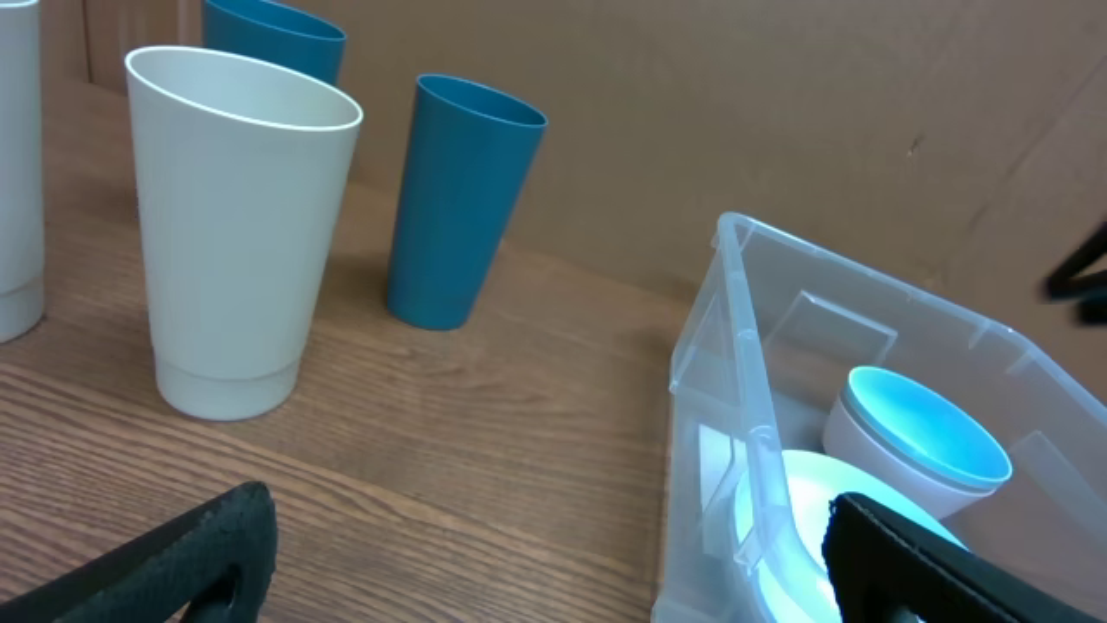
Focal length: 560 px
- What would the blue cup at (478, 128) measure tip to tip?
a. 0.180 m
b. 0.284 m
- a
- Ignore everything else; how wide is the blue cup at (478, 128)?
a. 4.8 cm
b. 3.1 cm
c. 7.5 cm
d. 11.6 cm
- c
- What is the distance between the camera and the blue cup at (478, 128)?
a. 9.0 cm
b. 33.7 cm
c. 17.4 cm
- b
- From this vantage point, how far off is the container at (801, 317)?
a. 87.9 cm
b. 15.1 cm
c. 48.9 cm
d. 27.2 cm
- c
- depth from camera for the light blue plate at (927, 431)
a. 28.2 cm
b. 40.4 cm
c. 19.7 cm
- b
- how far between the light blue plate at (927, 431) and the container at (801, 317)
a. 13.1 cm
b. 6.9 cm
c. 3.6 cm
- a
